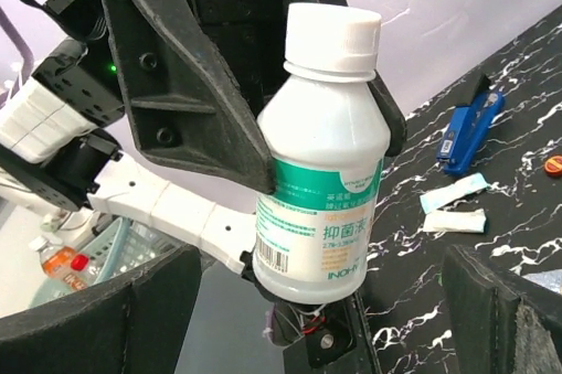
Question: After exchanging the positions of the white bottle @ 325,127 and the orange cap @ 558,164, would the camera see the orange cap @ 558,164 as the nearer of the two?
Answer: yes

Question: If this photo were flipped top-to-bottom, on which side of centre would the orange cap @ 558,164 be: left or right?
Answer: right

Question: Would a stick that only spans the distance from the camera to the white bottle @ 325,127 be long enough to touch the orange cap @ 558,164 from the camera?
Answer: no

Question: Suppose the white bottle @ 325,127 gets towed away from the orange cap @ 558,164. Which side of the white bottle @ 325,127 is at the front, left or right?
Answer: left

